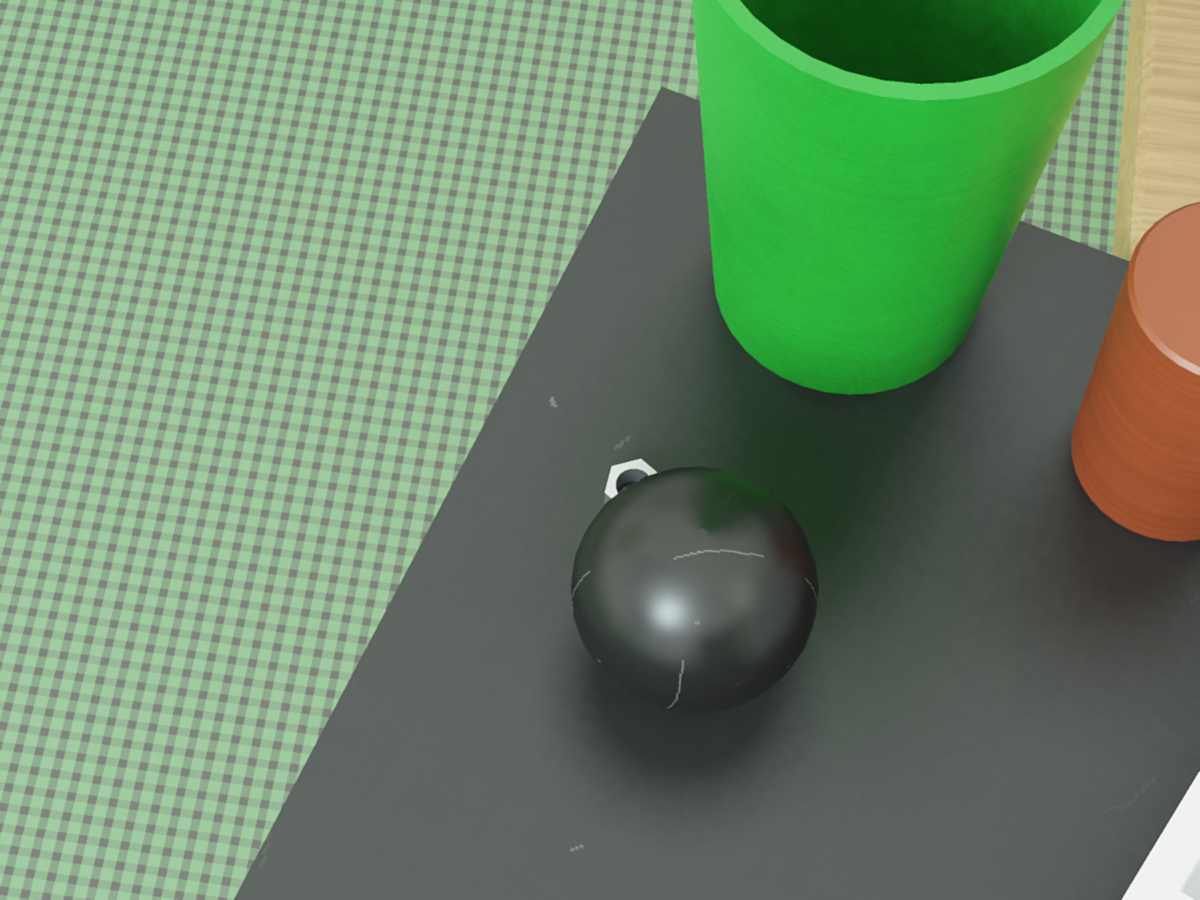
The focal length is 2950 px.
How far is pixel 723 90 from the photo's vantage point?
0.481 metres

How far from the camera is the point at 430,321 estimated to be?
1.262 metres

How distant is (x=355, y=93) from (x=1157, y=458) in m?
0.842

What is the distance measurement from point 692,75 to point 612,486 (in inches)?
31.81

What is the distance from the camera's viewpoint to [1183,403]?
1.635 feet

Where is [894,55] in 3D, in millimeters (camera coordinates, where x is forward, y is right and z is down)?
(544, 54, -73)

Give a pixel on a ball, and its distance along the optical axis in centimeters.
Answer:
(694,590), 48.9 centimeters

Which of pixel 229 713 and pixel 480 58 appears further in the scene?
pixel 480 58

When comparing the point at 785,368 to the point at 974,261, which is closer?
the point at 974,261

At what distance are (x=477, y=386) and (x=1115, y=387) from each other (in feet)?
2.453

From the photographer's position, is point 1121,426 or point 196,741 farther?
point 196,741

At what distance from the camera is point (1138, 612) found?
0.534 meters

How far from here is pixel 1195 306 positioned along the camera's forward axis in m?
0.494

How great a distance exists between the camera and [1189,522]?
0.533 metres

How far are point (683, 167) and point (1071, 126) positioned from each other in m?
0.770

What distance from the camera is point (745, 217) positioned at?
0.510m

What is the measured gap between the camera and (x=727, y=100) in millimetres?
482

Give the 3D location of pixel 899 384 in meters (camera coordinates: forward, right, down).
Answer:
(0.554, 0.056, -0.012)
